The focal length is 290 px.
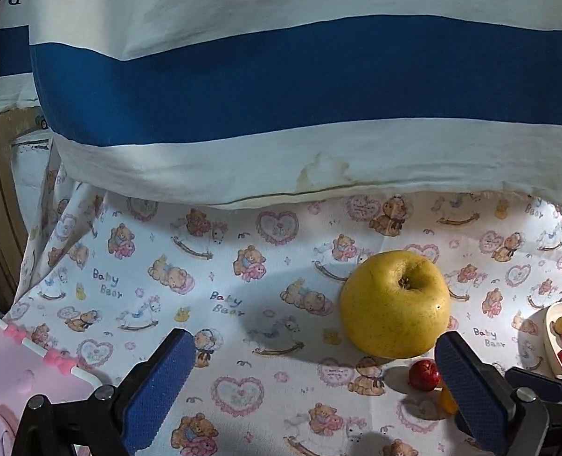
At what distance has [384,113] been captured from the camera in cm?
14.2

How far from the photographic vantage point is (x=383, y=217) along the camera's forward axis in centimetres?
22.9

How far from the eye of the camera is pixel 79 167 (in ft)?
0.501

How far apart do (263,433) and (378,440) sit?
7.6cm

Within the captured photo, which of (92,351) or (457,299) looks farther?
(457,299)

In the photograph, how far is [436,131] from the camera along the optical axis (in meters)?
0.138

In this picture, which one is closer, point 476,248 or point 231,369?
point 231,369

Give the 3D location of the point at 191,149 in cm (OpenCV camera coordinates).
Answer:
(-5.1, -4.5, 15.3)

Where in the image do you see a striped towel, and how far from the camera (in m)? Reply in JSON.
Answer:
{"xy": [315, 78], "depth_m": 0.142}

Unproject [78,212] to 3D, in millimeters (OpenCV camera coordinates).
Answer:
(-211, -20, 243)

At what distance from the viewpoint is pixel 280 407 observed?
0.163m

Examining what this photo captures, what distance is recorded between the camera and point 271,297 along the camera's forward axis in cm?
25.4

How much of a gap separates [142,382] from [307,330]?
0.172m

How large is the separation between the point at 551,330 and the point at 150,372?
15.52 inches

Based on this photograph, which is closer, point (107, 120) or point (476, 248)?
point (107, 120)

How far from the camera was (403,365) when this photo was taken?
7.70 inches

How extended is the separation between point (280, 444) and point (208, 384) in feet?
0.214

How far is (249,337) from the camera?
215 millimetres
